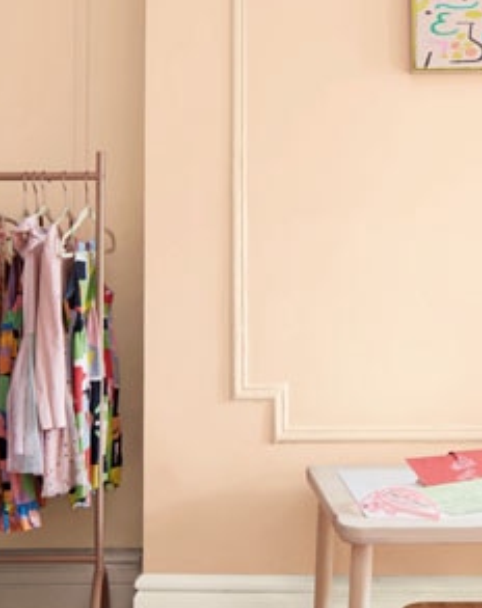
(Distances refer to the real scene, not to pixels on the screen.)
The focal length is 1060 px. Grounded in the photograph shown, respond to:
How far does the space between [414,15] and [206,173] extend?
30.2 inches

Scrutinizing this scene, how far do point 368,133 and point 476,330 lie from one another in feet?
2.20

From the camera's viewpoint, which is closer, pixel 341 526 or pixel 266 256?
pixel 341 526

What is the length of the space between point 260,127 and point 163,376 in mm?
796

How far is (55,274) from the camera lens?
9.27ft

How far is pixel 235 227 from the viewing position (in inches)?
123

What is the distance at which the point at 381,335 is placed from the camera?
10.4 ft

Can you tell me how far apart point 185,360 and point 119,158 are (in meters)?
0.70

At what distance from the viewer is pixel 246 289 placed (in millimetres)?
3148

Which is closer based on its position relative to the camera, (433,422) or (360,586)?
(360,586)

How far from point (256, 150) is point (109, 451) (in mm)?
994

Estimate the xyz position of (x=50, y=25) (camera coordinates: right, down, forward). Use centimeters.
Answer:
(-61, -89, 332)

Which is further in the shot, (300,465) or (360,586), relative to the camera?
(300,465)

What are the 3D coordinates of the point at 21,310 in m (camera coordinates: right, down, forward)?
(-0.60, 0.02, 2.89)

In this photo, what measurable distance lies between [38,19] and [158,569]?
1.74 metres

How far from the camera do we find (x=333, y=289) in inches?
124

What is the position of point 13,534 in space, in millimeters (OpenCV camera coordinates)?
(-728, 736, 3415)

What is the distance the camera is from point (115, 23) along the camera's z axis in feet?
10.9

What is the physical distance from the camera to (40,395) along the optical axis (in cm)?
280

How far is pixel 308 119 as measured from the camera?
10.3ft

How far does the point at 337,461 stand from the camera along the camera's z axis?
3178 millimetres
